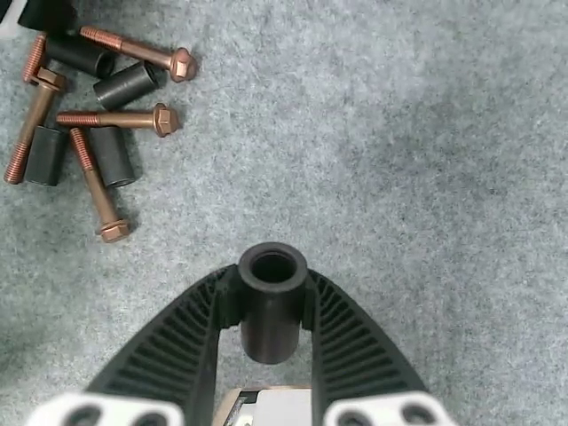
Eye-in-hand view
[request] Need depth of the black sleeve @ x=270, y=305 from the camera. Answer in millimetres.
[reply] It's roughly 116 millimetres from the lens.
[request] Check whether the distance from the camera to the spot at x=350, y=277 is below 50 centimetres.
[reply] Yes.
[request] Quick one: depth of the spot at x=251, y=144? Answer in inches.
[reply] Roughly 10.0 inches from the viewpoint.
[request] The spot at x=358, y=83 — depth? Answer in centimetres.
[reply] Looks like 25.1 centimetres.
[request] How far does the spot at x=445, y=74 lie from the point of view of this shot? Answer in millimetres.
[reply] Depth: 250 millimetres.
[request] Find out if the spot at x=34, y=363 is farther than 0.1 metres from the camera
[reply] Yes.
